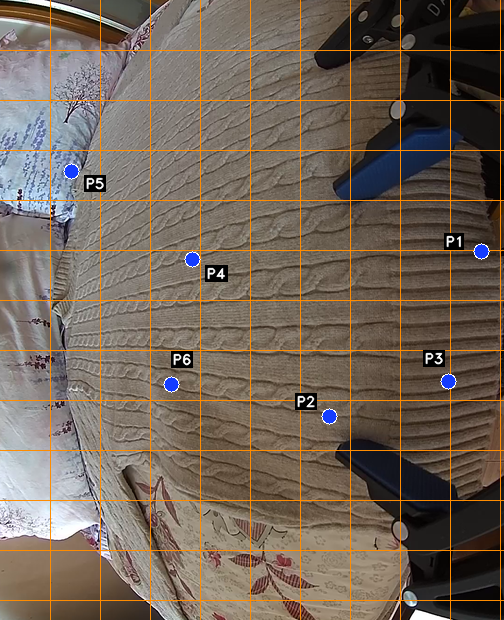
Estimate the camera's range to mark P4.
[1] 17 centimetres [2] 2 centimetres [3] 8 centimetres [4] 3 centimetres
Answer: [1]
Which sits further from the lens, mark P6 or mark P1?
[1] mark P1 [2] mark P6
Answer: [2]
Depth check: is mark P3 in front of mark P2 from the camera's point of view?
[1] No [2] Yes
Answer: [2]
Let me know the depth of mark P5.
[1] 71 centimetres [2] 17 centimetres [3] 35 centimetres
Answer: [3]
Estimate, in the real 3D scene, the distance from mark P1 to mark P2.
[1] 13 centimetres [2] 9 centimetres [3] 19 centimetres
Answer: [2]
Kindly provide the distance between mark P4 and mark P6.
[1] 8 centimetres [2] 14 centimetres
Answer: [1]
